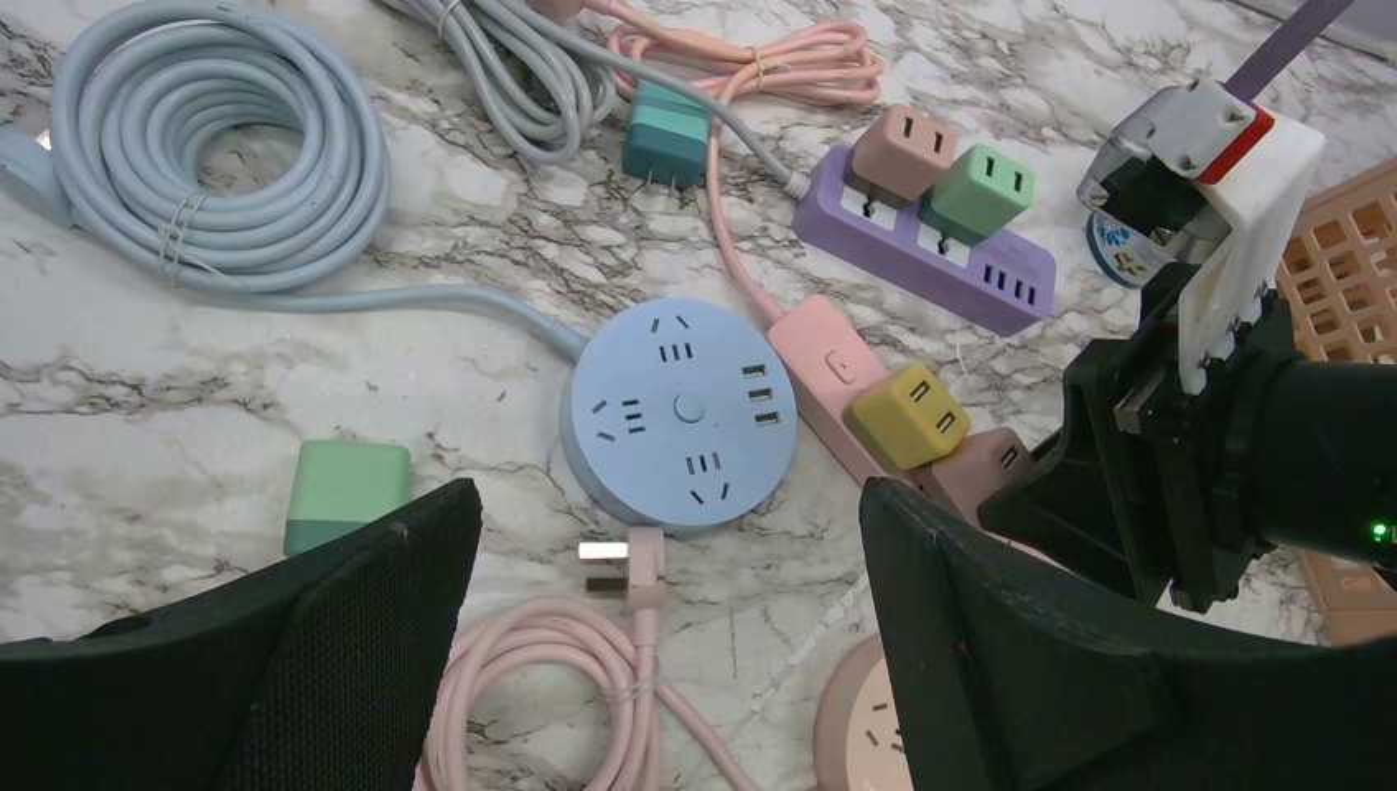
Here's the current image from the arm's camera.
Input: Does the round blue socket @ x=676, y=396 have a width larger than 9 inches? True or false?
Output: False
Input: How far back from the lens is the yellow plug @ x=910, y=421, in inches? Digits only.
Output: 12.3
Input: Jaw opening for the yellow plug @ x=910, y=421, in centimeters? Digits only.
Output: 4.7
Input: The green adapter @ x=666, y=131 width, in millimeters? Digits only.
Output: 42
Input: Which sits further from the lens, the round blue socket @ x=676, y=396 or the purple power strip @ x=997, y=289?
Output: purple power strip
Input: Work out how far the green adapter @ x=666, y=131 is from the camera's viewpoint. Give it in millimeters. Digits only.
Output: 364
